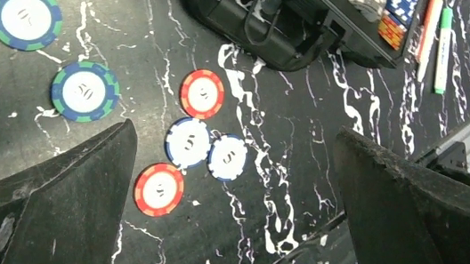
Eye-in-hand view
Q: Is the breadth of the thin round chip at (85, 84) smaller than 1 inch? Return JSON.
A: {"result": false}
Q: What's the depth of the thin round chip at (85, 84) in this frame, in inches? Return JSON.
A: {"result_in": 9.9}
